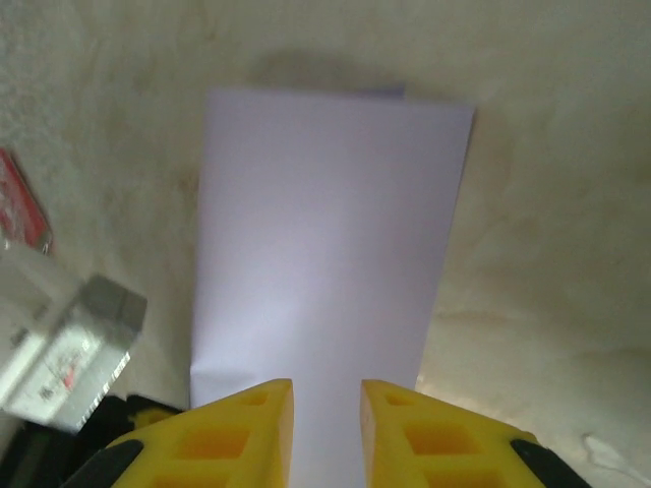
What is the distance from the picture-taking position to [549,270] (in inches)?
4.28

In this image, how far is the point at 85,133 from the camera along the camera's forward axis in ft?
0.976

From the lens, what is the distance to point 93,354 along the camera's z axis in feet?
0.424

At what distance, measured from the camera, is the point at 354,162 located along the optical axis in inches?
5.26

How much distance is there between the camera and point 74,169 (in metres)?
0.315

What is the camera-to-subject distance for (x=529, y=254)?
112 mm

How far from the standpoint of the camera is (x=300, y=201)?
0.433 feet

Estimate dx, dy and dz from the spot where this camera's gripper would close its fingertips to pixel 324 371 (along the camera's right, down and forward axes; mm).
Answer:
(-1, 13, 65)

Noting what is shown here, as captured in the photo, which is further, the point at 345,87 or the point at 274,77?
the point at 274,77

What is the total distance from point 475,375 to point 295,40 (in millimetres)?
141

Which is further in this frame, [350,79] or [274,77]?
[274,77]

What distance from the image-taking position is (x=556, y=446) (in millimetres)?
111

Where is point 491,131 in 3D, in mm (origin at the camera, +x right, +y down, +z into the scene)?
(48, -34, 115)

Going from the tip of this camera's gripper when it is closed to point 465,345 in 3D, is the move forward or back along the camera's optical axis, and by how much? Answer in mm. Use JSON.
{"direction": "forward", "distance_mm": 32}

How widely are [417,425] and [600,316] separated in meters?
0.065

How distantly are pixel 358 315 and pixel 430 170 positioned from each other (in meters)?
0.058

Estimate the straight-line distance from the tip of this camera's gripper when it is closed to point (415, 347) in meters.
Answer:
0.053

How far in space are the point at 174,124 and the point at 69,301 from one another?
12.5cm

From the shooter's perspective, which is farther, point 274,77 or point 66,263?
point 66,263

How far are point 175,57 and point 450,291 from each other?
189 mm

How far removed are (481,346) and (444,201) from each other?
46 millimetres

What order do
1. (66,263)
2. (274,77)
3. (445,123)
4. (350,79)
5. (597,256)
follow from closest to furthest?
(597,256), (445,123), (350,79), (274,77), (66,263)

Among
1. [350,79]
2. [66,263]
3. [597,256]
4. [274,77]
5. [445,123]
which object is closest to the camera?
[597,256]

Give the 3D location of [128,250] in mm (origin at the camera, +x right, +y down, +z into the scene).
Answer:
(-132, 1, 266)

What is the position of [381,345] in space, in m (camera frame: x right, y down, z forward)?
(0.020, 0.035, 0.145)

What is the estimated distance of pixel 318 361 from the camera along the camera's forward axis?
0.158 metres

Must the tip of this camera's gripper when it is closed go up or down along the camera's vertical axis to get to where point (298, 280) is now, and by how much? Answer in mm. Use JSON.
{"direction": "up", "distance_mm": 24}
